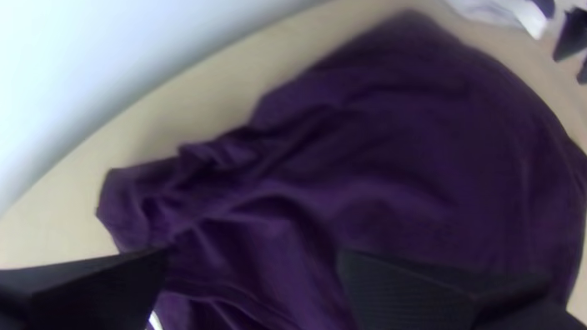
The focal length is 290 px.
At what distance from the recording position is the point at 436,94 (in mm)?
303

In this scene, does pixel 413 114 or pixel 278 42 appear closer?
pixel 413 114

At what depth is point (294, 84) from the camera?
0.31 m

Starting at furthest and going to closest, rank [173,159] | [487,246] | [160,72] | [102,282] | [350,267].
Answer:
[160,72], [173,159], [487,246], [350,267], [102,282]

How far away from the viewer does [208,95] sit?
333 mm

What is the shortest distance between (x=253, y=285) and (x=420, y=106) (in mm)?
250

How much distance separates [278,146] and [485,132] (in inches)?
9.17

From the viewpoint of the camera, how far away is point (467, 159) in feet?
0.83

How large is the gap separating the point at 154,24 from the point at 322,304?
0.53 m

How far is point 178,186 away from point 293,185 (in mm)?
103

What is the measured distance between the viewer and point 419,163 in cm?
25.6

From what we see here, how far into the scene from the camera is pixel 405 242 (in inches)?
8.70

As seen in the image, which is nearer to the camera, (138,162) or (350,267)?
(350,267)

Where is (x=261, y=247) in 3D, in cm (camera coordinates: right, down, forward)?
(-2.6, 6.9, 23.2)

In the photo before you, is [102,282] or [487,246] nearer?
[102,282]

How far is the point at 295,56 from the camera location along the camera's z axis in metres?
0.36

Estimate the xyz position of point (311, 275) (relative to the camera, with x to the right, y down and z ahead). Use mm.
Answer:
(16, 85, 212)

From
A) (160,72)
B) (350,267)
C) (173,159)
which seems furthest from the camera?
(160,72)

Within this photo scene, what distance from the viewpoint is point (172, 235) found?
233 mm

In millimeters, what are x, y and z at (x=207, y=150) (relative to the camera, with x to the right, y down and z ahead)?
(-81, -14, 264)

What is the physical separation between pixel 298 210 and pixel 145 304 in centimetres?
17.0

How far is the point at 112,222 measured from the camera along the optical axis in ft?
0.79

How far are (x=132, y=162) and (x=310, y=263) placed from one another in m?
0.23
